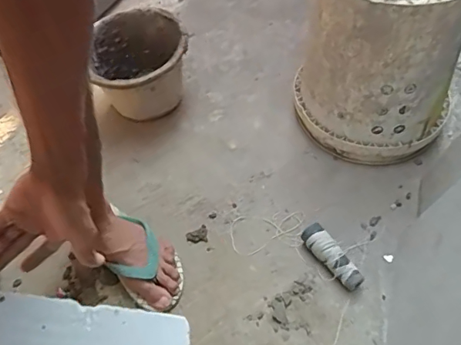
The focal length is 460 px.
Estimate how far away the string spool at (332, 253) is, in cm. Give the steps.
Edge pixels: (305, 228), (359, 285)
True size ~ 13.1 cm
Size in the image = sqrt((359 - 305)**2 + (285 - 228)**2) = 79 px
Distance = focal length * true size / size in the image = 460 * 13.1 / 79 = 76.3 cm
